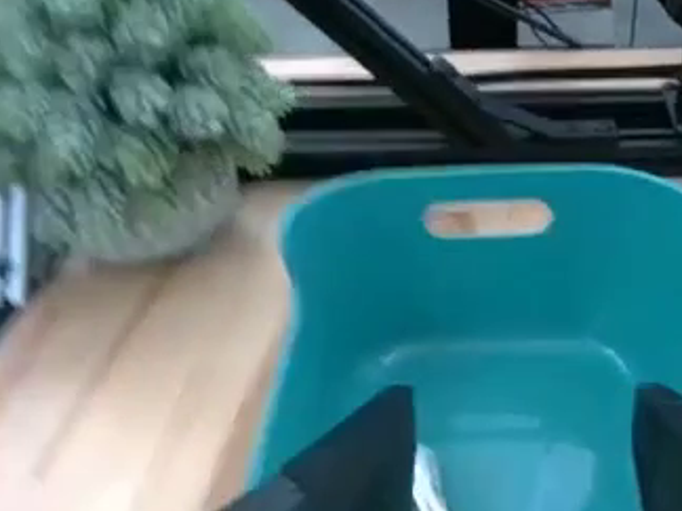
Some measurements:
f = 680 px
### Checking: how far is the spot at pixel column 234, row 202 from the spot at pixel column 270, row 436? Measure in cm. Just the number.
18.3

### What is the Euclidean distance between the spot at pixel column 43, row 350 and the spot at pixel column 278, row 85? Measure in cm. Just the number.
16.0

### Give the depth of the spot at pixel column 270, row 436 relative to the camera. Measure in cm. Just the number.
20.2

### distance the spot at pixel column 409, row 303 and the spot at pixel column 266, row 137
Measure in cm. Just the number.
9.9

